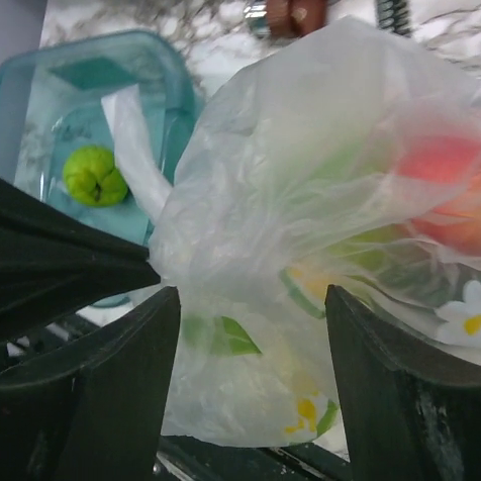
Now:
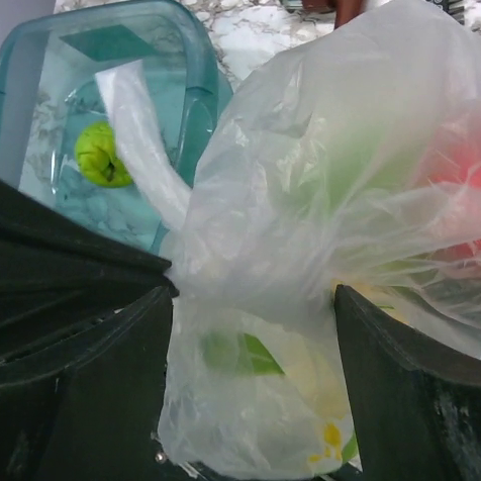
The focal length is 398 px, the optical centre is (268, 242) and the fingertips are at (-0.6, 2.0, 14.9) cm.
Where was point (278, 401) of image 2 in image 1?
[255, 378]
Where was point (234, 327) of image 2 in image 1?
[213, 310]
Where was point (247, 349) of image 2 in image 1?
[224, 330]
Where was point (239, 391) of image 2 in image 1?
[218, 367]
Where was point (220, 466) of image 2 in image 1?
[201, 433]
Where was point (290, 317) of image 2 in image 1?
[250, 296]
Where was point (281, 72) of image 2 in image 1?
[241, 85]
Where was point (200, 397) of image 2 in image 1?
[181, 372]
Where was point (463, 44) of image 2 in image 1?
[397, 57]
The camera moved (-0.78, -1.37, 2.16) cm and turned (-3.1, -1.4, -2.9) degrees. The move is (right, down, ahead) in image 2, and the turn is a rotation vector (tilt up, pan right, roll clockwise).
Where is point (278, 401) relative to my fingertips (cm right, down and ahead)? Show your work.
Same point in image 1: (255, 378)
Lens distortion: small
Without the rotation = (255, 378) rotated by (3.1, 1.4, 2.9) degrees = (259, 354)
Shift in y = 354 - 401 = -47 px
Pixels from centre = 354 - 242 = 112 px
Depth = (focal length × move down - pixels from centre × move ahead) / shift = (398 × (-1.37) - 112 × 2.16) / (-47) = (-545.26 - 241.92) / (-47) = -787.18 / (-47) = 16.7 cm
Right of the camera = (x - centre x) × depth / focal length = (278 - 268) × 16.7 / 398 = 0.4 cm
Down from the camera = (y - centre y) × depth / focal length = (401 - 242) × 16.7 / 398 = 6.7 cm
Offset = (right, down, depth) - fingertips = (0.4, 6.7, 16.7) - (-0.6, 2.0, 14.9) = (1.0, 4.7, 1.8) cm
Would closing now pinch that exact spot? no
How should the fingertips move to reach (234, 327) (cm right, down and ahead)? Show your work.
Same point in image 1: (213, 310)
Lens distortion: small
Without the rotation = (213, 310) rotated by (3.1, 1.4, 2.9) degrees = (220, 285)
Shift in y = 285 - 327 = -42 px
Pixels from centre = 285 - 242 = 43 px
Depth = (focal length × move down - pixels from centre × move ahead) / shift = (398 × (-1.37) - 43 × 2.16) / (-42) = (-545.26 - 92.88) / (-42) = -638.14 / (-42) = 15.2 cm
Right of the camera = (x - centre x) × depth / focal length = (234 - 268) × 15.2 / 398 = -1.3 cm
Down from the camera = (y - centre y) × depth / focal length = (327 - 242) × 15.2 / 398 = 3.2 cm
Offset = (right, down, depth) - fingertips = (-1.3, 3.2, 15.2) - (-0.6, 2.0, 14.9) = (-0.7, 1.2, 0.3) cm
Would closing now pinch that exact spot? maybe
